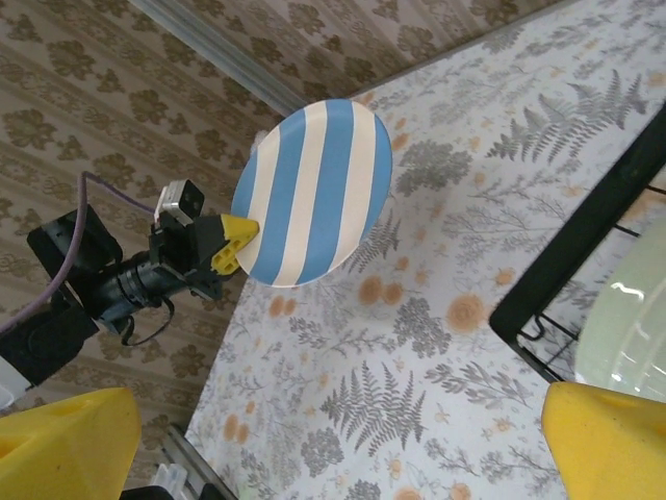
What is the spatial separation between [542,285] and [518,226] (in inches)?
4.22

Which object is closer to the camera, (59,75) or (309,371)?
(309,371)

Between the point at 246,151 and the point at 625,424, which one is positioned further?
the point at 246,151

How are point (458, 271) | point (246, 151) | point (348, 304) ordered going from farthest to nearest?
1. point (246, 151)
2. point (348, 304)
3. point (458, 271)

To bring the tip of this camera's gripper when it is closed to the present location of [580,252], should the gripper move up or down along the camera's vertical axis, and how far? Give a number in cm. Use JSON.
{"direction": "up", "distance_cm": 3.3}

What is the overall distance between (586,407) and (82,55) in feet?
2.858

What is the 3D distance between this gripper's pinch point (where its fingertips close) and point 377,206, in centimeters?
26.4

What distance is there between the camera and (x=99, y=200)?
2.352ft

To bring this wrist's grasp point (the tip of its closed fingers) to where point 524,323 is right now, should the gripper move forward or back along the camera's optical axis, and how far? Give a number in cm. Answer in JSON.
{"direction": "forward", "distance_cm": 24.1}

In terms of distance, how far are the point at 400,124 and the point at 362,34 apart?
7.39 inches

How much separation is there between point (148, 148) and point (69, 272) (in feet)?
1.420

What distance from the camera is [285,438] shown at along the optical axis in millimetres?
538

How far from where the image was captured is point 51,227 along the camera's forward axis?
394mm

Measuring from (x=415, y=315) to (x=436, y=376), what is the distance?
7.6 cm

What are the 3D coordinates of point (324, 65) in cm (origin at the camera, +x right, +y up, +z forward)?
(-2.4, 36.5, 80.0)

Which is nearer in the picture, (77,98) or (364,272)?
(364,272)

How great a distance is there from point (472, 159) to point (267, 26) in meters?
0.493

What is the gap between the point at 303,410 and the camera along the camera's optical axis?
53.5cm

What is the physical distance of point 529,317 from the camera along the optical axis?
1.090ft

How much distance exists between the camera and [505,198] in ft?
1.435

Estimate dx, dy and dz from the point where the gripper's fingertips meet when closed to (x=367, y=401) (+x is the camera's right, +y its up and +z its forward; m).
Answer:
(0.035, -0.137, 0.368)

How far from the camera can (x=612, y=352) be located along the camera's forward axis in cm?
17.8

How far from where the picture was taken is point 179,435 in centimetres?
75.4

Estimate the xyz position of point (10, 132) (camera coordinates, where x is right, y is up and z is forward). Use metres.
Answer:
(-0.519, 0.186, 0.641)

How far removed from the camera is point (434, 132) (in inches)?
22.39

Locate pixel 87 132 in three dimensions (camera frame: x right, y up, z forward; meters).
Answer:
(-0.435, 0.205, 0.706)

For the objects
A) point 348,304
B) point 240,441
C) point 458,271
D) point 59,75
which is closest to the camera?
point 458,271
